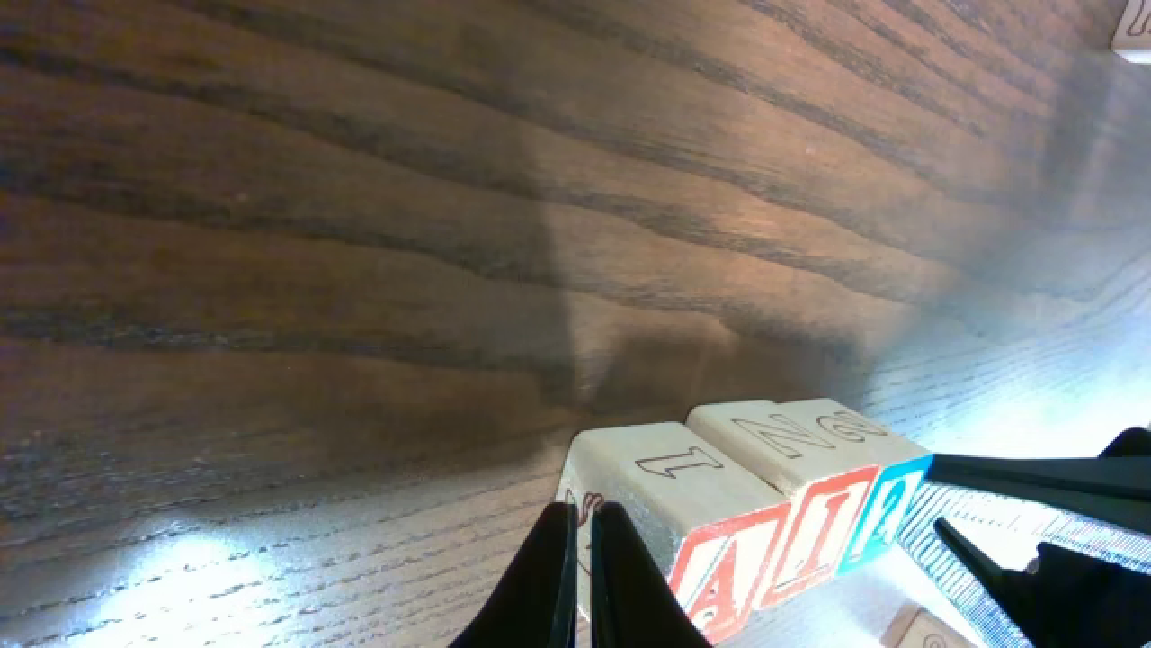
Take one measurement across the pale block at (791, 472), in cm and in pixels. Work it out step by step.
Actual size ≈ 3.9 cm
Endpoints: (766, 402), (830, 576)
Size in pixels = √((830 - 766)² + (576 - 402)²) = 185 px
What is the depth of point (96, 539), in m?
0.068
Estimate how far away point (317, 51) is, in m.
0.062
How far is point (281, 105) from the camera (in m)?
0.062
